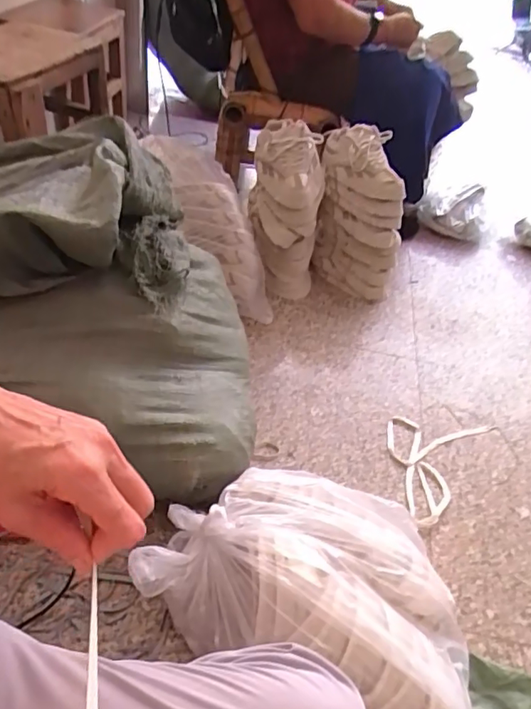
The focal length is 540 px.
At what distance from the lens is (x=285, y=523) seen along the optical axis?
0.690 meters

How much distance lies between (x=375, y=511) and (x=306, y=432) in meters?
0.268

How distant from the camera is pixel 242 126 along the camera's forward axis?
139.1 cm

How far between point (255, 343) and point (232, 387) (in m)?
0.378

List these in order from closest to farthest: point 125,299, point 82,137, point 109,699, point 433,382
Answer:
1. point 109,699
2. point 125,299
3. point 82,137
4. point 433,382

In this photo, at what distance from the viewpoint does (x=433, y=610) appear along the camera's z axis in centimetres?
72.2

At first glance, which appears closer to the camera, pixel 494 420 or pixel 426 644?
pixel 426 644

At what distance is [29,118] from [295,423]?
2.478ft

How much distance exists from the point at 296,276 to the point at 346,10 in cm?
67.6

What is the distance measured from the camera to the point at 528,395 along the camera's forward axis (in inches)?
48.29

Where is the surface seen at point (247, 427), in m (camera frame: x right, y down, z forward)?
(-0.028, 0.112, 0.825)

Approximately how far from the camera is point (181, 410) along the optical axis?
2.572 ft

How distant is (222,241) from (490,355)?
0.709m

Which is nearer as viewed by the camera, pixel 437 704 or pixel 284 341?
pixel 437 704

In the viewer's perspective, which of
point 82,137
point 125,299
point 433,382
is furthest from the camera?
point 433,382

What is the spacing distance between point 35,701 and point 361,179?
1.197 meters

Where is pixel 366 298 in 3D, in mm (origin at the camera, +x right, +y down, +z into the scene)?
(263, -145, 1397)

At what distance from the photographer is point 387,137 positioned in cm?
130.5

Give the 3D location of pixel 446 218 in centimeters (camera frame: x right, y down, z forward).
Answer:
(57.5, -43.1, 171.8)

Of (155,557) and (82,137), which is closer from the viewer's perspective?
(155,557)

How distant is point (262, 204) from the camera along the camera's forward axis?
1288mm

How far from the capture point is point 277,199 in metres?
1.236

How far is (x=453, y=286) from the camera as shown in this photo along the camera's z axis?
1.535 m
